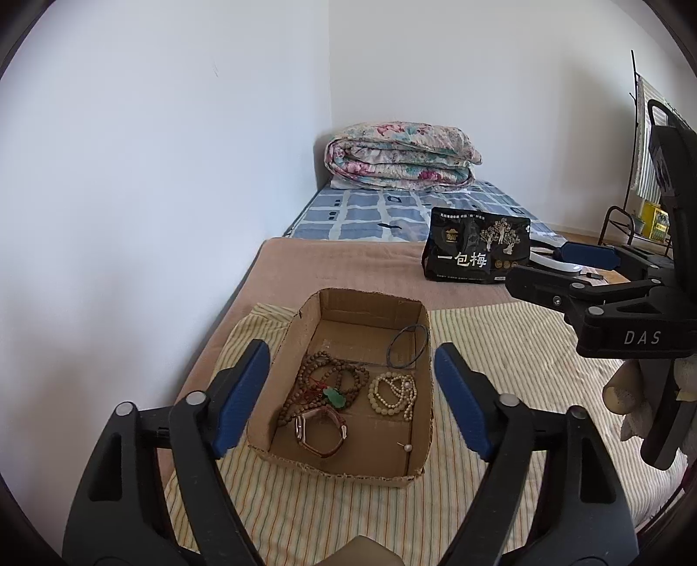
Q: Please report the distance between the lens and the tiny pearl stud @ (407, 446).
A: 242 mm
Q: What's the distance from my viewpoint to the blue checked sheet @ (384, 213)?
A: 916 mm
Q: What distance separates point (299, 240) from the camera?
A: 682 mm
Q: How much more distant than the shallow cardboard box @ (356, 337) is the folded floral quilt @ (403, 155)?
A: 736 mm
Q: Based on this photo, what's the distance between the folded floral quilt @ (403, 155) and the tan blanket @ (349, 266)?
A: 798 mm
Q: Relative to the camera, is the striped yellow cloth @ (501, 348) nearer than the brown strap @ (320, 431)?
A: no
